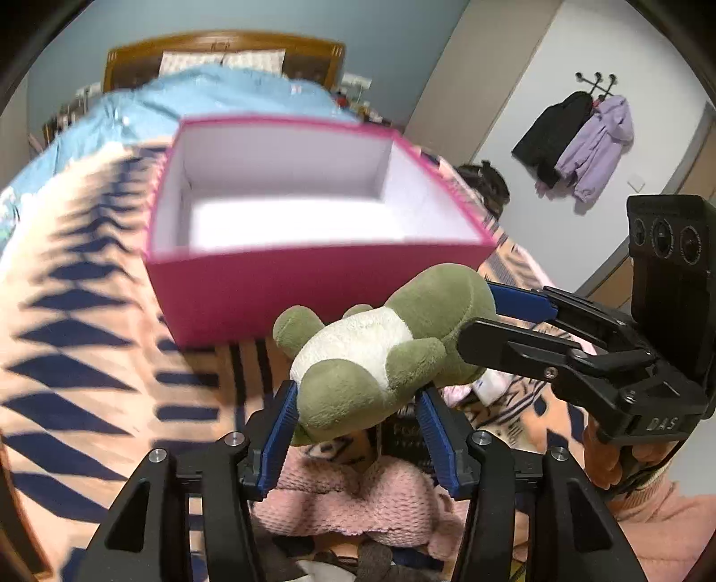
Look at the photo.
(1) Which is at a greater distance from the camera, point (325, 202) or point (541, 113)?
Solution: Point (541, 113)
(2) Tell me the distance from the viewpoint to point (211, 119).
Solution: Approximately 22.5 cm
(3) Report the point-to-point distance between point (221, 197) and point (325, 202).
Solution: Approximately 14.2 cm
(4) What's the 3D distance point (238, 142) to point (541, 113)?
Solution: Approximately 183.0 cm
